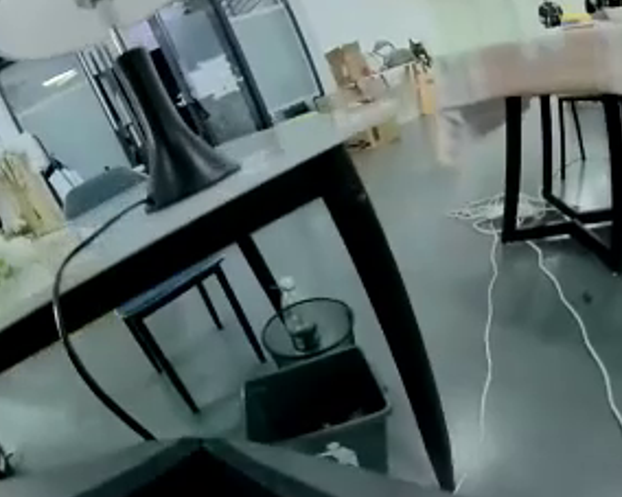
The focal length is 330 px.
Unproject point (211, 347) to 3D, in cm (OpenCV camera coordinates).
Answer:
(-39.7, 40.9, 128.3)

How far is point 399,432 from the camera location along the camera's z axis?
2.527 ft

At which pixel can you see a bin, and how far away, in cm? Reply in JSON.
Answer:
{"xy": [323, 388], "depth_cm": 69.4}

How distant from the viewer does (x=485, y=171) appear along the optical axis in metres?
2.10

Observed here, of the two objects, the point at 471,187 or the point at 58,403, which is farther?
the point at 471,187

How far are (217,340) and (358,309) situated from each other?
58.2cm

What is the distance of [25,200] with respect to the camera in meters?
2.24

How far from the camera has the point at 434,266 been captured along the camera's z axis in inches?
54.01

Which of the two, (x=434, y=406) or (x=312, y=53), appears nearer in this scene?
(x=434, y=406)

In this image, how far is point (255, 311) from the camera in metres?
1.44

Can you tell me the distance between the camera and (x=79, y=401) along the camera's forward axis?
3.700 feet

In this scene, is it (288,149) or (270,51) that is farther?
(270,51)

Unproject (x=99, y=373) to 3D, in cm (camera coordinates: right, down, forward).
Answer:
(-98.5, 60.6, 128.7)

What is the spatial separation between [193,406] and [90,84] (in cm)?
345.9

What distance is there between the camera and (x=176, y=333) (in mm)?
1436

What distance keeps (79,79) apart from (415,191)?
3.33 metres

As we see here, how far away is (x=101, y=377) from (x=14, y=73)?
132.42 inches

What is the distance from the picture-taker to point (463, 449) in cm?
68.8
